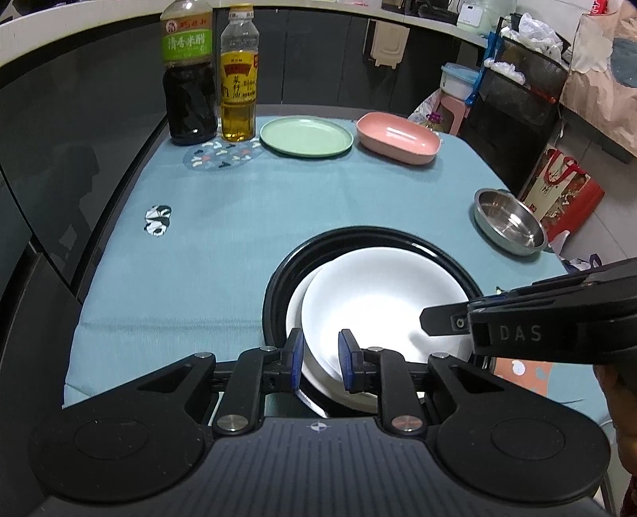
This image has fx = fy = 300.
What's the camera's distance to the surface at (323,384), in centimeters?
15.3
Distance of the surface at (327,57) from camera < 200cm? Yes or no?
Yes.
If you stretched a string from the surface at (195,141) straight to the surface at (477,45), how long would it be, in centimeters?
148.6
